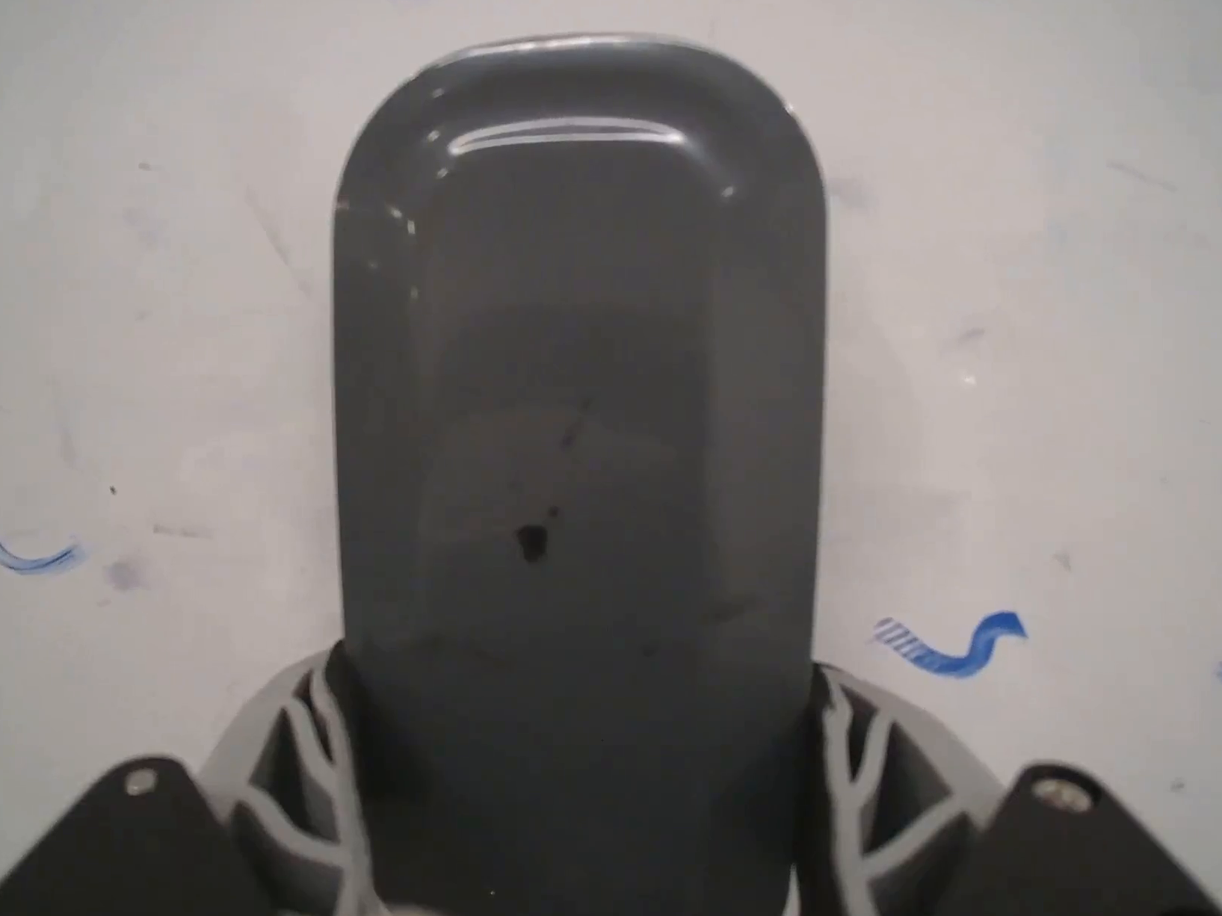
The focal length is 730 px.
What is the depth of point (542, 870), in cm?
9.6
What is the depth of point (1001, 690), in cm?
10.8
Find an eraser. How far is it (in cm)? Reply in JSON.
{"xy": [578, 474], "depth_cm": 8.7}
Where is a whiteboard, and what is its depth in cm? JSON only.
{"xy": [1105, 143], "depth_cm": 9.2}
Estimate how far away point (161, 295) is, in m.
0.110
